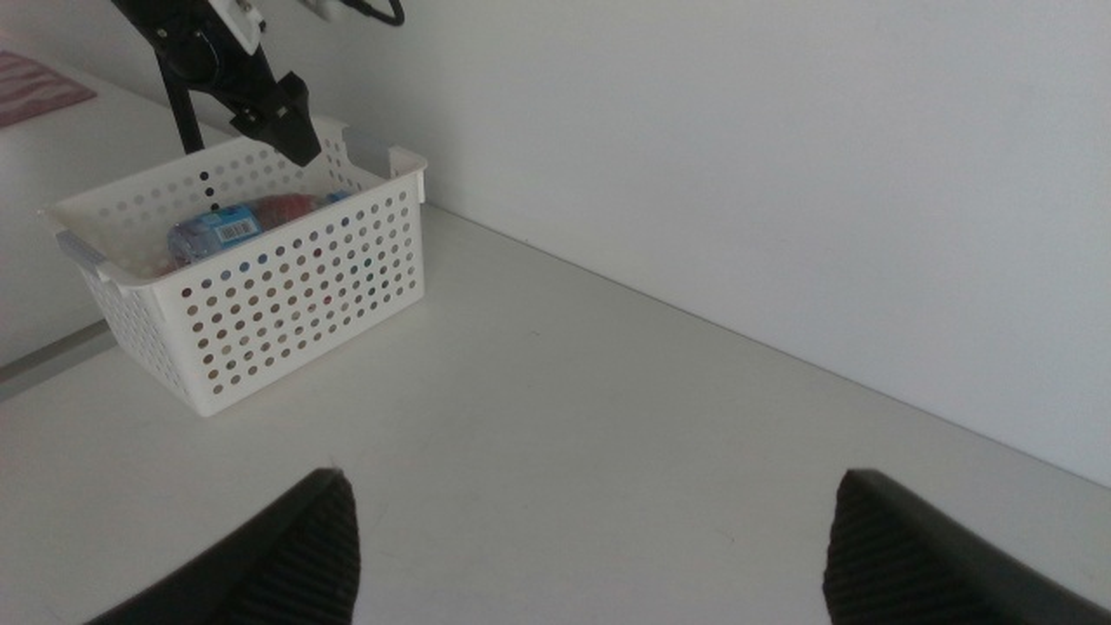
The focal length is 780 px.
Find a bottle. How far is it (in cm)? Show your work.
Location: (221, 228)
Endpoints: (169, 249), (306, 195)
Size in the image = √((306 - 169)² + (249 - 195)²) = 147 px
Actual size ≈ 13.6 cm
Distance = focal length × actual size / size in the image = 780 × 13.6 / 147 = 72.2 cm
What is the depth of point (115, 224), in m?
0.681
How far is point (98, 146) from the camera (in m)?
1.067
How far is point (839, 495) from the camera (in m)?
0.115
